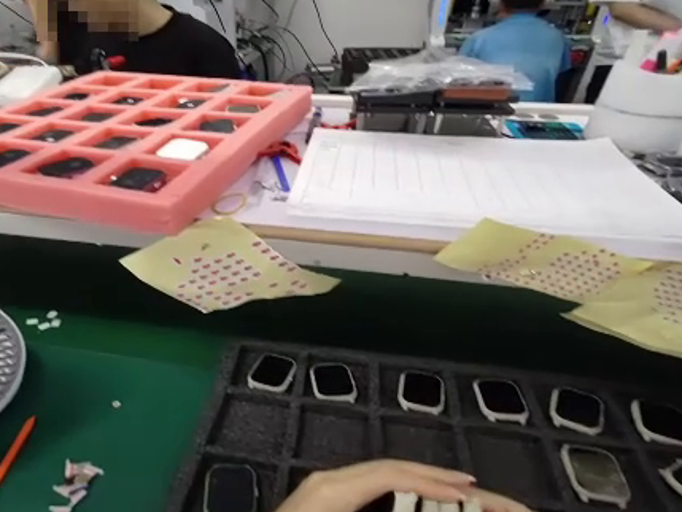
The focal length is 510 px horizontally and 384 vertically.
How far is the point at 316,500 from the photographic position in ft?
1.084

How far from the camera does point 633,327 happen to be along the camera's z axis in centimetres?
43.7

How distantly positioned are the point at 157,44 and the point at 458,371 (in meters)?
1.079

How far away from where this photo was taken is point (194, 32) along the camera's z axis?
105.3cm

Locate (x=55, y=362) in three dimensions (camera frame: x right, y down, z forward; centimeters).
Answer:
(-31.4, 15.4, 53.7)

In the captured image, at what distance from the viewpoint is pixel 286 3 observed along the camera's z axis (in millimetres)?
2863

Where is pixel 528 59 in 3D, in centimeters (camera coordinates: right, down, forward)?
(79.4, -113.0, 220.0)

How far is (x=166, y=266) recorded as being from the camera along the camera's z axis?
1.412ft

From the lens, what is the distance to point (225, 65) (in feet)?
3.623

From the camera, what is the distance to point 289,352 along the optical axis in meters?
0.538

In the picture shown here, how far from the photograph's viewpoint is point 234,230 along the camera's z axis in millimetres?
385

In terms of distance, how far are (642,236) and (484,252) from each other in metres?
0.116

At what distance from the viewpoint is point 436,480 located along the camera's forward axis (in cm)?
34.1

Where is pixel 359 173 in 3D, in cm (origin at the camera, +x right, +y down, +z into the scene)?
(1.4, -9.9, 45.3)
